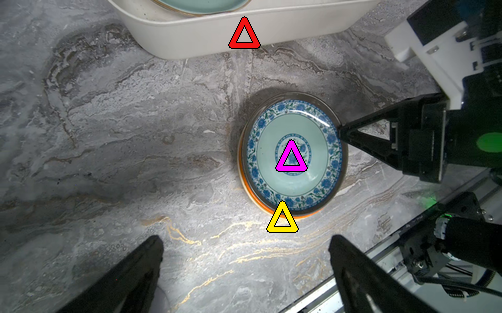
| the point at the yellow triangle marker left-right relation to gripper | Right |
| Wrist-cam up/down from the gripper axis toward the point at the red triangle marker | Up |
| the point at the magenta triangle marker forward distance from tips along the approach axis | 0.16 m |
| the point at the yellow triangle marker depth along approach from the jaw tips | 0.10 m |
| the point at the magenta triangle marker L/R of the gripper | Right |
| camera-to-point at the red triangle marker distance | 0.21 m |
